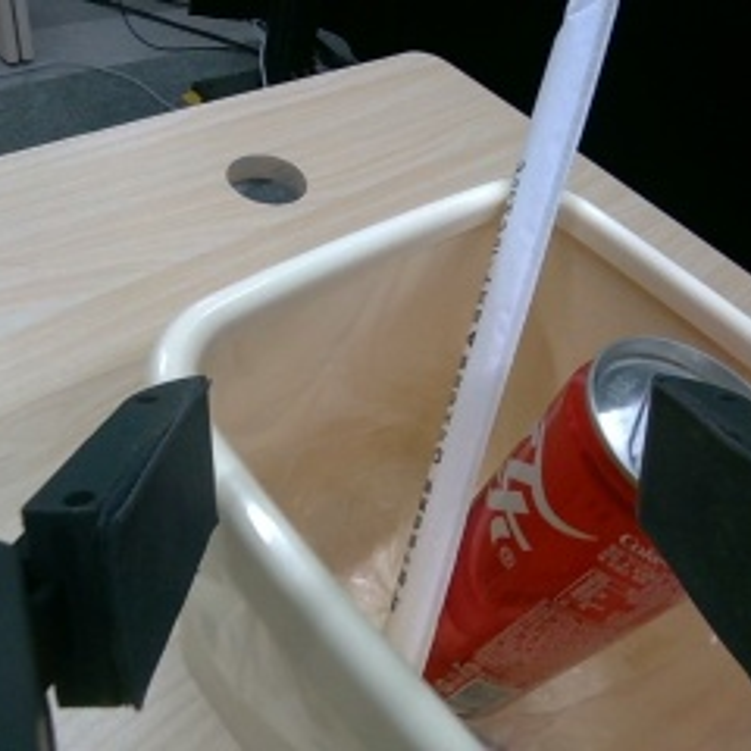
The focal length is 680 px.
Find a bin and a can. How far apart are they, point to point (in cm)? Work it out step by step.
Bin: pixel (326, 339), depth: about 18.6 cm
Can: pixel (564, 577), depth: about 15.9 cm
Difference across the image: about 8.1 cm
Depth difference = 18.6 - 15.9 = 2.7 cm
Total distance = sqrt(difference across the image^2 + depth difference^2) = sqrt(8.1^2 + 2.7^2) = 8.5 cm
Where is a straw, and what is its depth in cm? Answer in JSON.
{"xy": [564, 95], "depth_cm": 19.4}
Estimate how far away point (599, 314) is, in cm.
22.8
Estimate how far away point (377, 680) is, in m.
0.105
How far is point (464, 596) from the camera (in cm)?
19.1
